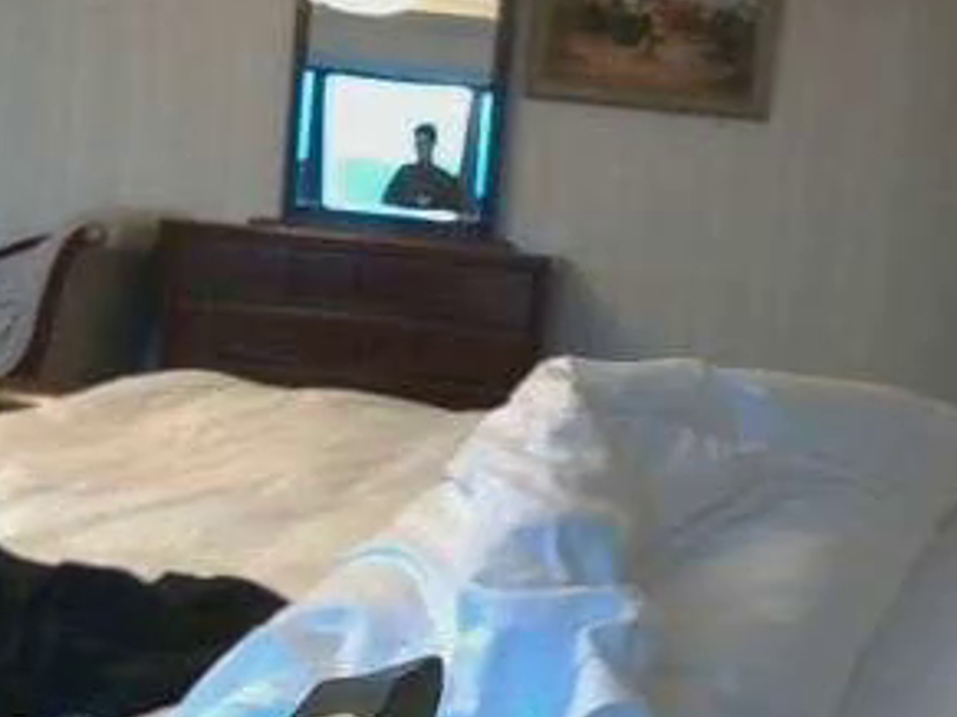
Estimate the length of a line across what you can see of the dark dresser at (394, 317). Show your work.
True span: about 113.2 cm
Edges: (162, 294), (542, 332)
Span in pixels = sqrt((542 - 162)^2 + (332 - 294)^2) = 382 px
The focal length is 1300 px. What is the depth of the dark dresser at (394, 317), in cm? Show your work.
Depth = focal length * true span / span in pixels = 1300 * 113.2 / 382 = 385.2 cm
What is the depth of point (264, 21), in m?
4.227
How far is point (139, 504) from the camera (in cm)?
143.2
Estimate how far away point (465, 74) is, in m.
4.231
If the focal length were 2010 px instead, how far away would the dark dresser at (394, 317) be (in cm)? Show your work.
Depth = focal length * true span / span in pixels = 2010 * 113.2 / 382 = 595.6 cm
